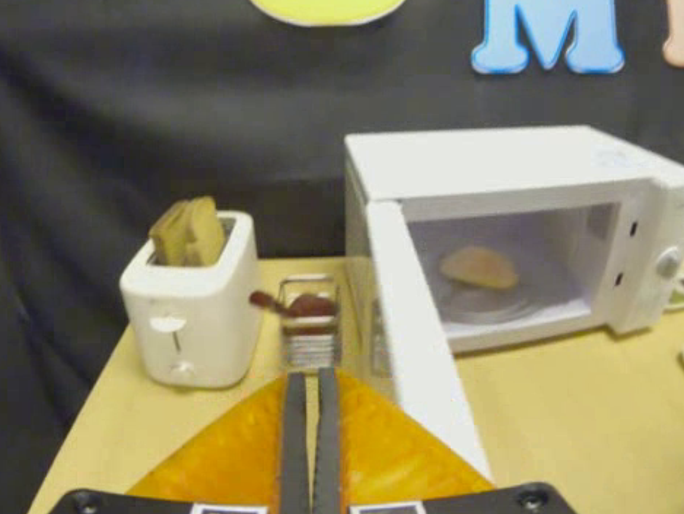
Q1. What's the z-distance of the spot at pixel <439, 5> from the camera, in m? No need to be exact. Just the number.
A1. 0.68

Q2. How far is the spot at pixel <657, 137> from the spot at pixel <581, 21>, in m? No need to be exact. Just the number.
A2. 0.35

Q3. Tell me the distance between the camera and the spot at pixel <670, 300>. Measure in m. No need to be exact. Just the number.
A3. 0.64

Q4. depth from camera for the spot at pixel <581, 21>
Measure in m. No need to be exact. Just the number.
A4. 0.72

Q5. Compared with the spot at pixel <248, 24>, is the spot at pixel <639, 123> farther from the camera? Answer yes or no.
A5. Yes.

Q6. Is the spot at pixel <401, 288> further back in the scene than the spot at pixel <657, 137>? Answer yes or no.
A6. No.

